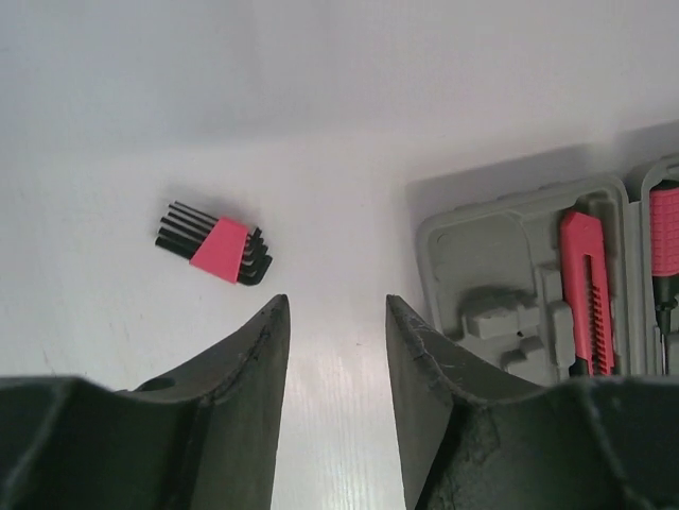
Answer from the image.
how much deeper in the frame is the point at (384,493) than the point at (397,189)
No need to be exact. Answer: about 0.05 metres
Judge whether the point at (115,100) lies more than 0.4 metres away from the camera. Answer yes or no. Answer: no
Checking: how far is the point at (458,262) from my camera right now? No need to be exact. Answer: about 0.25 metres
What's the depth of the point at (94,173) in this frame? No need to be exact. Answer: about 0.22 metres
